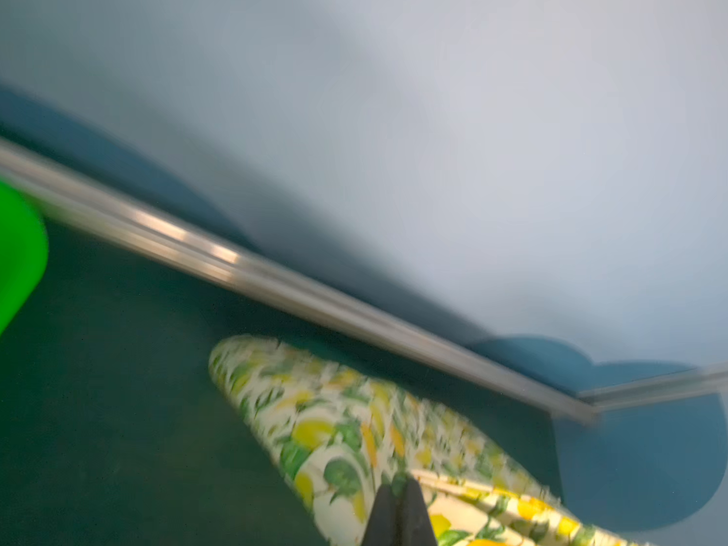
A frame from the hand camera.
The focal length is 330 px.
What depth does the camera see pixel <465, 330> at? approximately 51 cm
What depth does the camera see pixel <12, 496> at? approximately 29 cm
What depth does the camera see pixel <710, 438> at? approximately 52 cm
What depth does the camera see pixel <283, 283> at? approximately 40 cm
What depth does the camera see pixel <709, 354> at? approximately 46 cm
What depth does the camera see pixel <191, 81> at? approximately 26 cm
